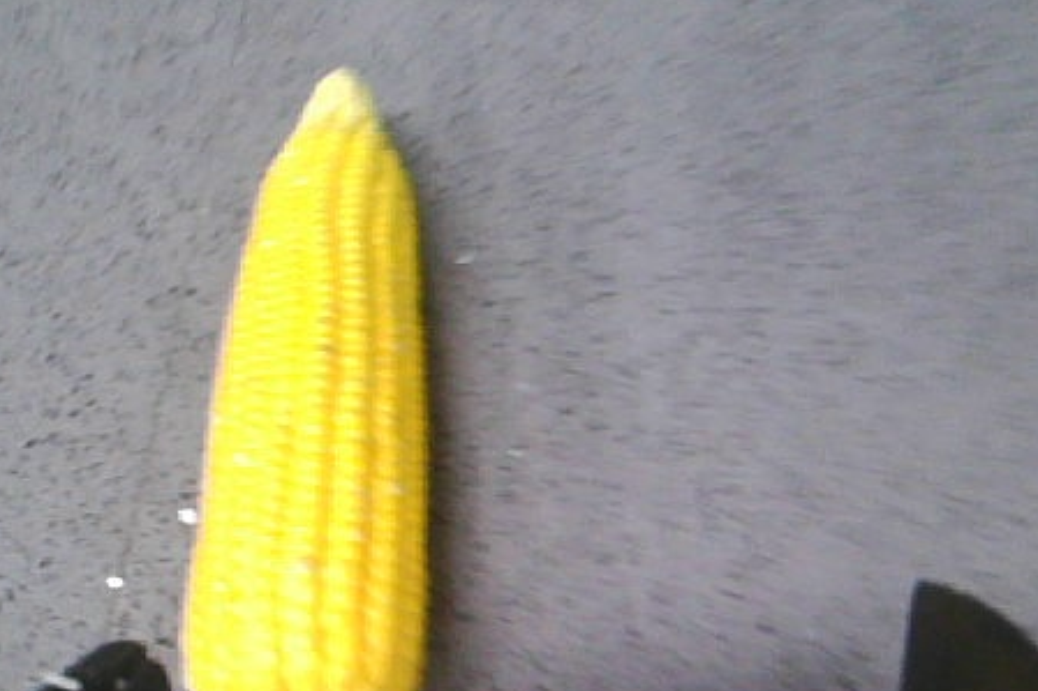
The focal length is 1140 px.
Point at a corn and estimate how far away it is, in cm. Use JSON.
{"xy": [306, 604], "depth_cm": 22.3}
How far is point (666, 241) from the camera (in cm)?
32.1
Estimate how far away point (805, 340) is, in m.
0.30
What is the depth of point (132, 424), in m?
0.30
